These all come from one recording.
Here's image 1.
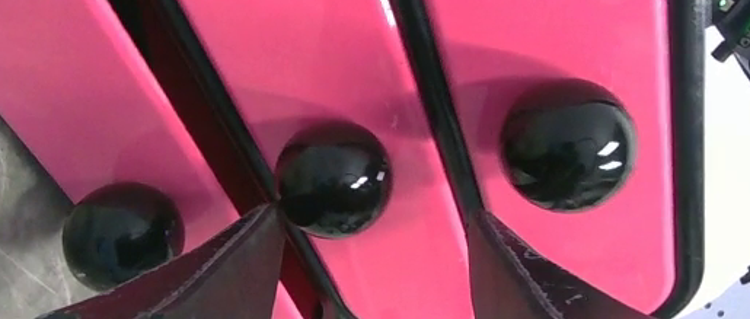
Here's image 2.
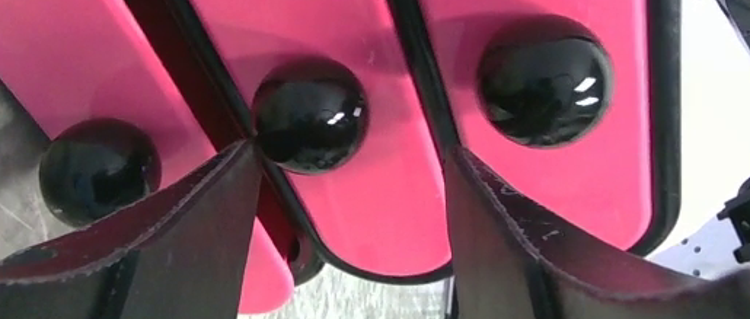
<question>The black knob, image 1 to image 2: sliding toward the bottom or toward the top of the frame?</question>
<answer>toward the top</answer>
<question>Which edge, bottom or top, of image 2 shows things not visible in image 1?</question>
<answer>bottom</answer>
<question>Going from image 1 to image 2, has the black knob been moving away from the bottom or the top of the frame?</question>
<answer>the bottom</answer>
